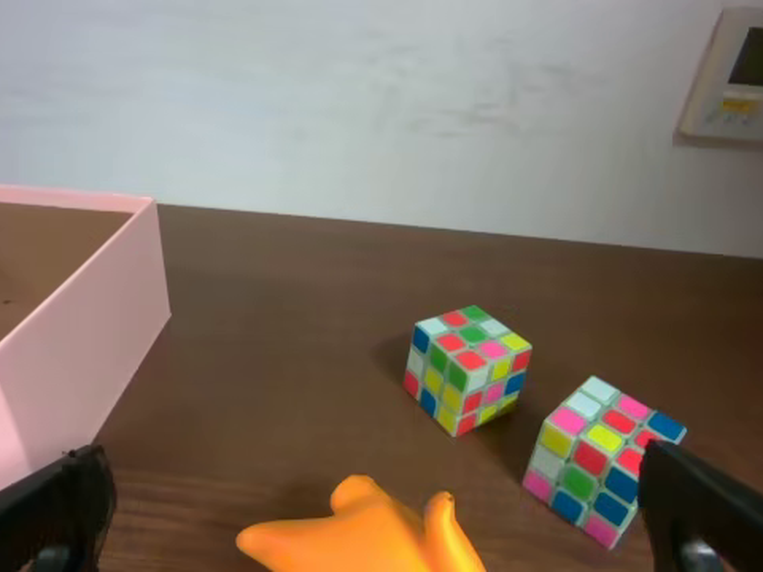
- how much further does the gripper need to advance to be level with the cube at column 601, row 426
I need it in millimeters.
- around 144 mm
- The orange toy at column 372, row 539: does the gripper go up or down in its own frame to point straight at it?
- down
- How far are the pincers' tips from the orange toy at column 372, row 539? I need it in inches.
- around 4.8 in
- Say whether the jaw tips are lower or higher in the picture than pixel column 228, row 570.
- higher
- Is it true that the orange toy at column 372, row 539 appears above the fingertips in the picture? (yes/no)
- no
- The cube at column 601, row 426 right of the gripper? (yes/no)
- yes
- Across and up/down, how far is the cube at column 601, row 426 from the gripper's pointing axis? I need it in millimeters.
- right 125 mm, down 109 mm
